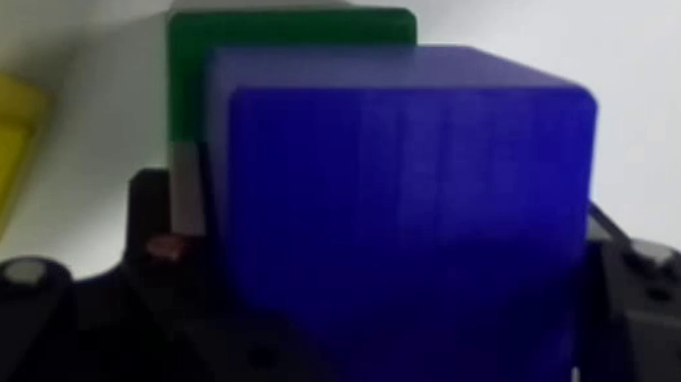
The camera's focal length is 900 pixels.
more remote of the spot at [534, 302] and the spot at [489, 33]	The spot at [489, 33]
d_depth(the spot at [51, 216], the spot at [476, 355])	8.7 cm
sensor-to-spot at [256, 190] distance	12.2 cm
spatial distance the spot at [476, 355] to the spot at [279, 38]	7.7 cm
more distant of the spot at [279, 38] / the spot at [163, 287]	The spot at [279, 38]
